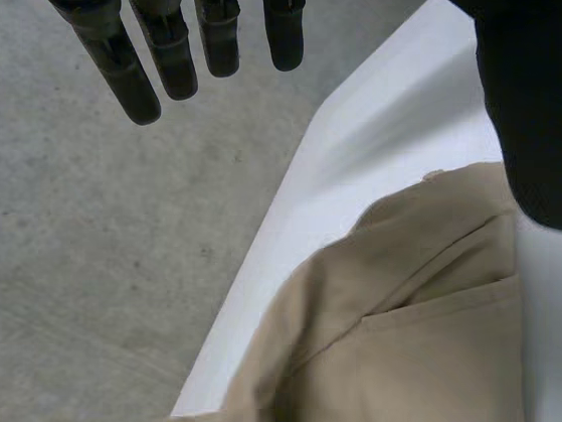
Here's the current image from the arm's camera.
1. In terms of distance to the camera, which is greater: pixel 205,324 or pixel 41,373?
Pixel 205,324
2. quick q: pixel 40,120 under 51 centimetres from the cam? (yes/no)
No
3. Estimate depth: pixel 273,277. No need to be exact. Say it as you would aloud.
Fifty-nine centimetres
